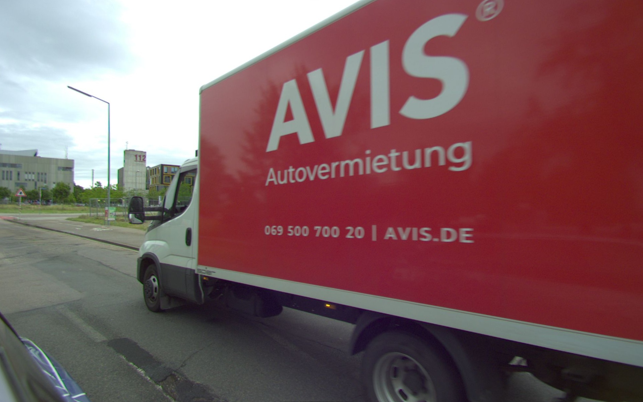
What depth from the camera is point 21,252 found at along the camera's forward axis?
10.7 metres

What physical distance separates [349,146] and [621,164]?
149 centimetres

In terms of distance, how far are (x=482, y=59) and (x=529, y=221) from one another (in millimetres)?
884

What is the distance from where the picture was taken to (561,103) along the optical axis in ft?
5.21

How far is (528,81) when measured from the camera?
1.68 metres

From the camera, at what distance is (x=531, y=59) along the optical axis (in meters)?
1.69

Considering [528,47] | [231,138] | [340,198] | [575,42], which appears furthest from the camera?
[231,138]

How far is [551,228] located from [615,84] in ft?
2.16

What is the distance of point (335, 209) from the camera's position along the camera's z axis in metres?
2.47

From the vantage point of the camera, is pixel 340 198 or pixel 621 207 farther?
pixel 340 198

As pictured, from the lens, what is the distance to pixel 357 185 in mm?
2398

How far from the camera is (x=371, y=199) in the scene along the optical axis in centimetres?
230

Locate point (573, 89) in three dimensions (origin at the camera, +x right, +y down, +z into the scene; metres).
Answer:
(1.17, -0.50, 1.57)

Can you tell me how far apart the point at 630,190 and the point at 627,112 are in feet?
1.06

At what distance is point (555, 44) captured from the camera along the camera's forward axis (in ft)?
5.33

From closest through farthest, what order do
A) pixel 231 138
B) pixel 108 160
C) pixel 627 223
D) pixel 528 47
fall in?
pixel 627 223 → pixel 528 47 → pixel 231 138 → pixel 108 160

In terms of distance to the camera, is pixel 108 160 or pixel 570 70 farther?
pixel 108 160

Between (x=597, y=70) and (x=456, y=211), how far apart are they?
0.88 m

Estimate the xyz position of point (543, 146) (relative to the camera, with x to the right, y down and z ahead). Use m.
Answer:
(1.08, -0.25, 1.63)

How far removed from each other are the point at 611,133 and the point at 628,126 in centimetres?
6

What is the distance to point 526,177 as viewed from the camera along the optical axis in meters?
1.67

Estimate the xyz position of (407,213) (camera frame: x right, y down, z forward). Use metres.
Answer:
(0.54, 0.07, 2.10)

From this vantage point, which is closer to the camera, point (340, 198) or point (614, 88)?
point (614, 88)
